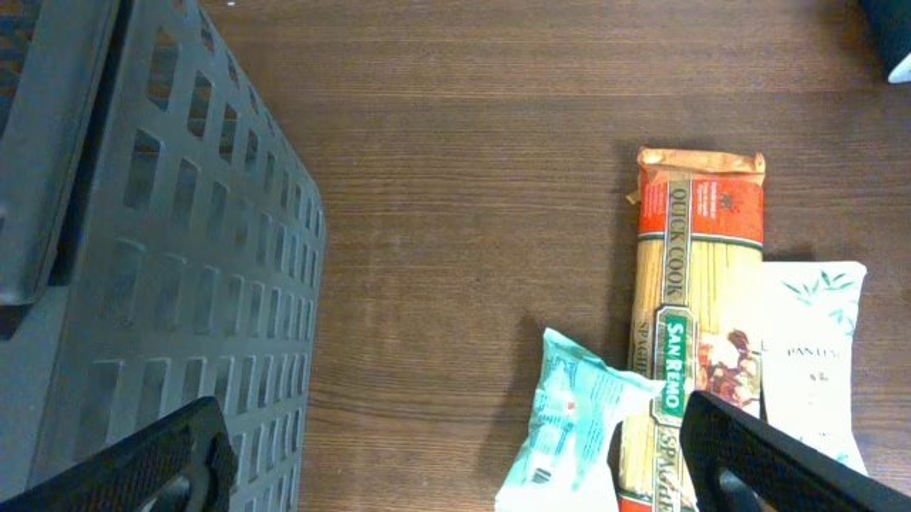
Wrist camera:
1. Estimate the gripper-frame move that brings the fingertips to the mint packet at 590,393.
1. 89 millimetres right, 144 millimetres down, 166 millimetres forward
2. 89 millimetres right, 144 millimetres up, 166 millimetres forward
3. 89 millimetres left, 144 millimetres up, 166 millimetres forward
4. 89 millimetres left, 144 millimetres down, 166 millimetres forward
1. 89 millimetres right, 144 millimetres down, 166 millimetres forward
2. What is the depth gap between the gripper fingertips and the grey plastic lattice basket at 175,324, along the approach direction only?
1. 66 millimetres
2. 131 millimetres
1. 66 millimetres
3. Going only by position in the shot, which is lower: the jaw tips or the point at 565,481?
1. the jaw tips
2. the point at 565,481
2. the point at 565,481
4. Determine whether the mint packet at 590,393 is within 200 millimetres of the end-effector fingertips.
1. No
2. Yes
1. No
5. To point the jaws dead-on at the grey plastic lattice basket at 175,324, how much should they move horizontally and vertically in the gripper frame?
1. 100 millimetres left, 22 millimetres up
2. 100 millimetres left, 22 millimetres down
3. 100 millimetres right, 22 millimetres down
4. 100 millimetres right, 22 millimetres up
2. 100 millimetres left, 22 millimetres down
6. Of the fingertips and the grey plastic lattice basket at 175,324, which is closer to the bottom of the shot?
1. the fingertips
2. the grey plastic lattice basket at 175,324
1. the fingertips
